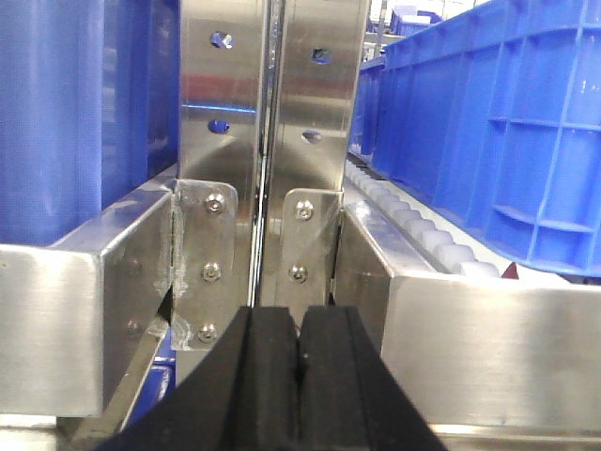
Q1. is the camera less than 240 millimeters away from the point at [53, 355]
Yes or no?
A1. Yes

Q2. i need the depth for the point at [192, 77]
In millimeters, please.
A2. 252 millimeters or so.

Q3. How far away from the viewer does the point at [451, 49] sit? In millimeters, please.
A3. Approximately 366 millimeters.

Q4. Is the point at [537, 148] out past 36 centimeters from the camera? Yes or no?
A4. No

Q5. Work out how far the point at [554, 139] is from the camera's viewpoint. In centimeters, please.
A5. 25.7 centimeters or so.

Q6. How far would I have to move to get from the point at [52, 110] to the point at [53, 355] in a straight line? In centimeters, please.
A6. I get 10.2 centimeters.

